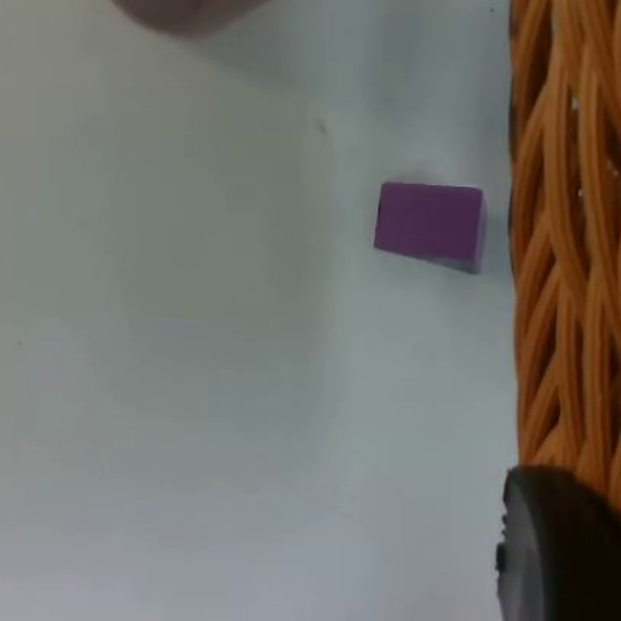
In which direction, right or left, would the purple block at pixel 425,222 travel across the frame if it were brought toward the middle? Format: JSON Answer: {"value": "left"}
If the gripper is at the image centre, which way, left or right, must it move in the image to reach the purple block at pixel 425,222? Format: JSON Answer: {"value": "right"}
